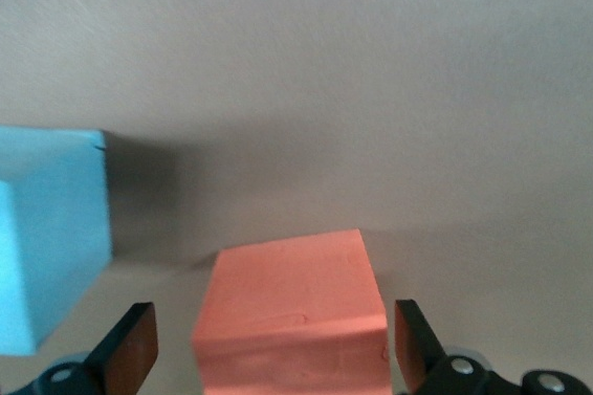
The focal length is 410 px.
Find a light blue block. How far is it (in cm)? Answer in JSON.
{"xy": [37, 203], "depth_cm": 12.2}
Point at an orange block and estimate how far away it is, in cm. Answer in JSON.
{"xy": [291, 332], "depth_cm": 11.8}
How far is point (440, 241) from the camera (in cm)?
17.8
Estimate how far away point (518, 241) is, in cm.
17.9
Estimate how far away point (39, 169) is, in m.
0.122
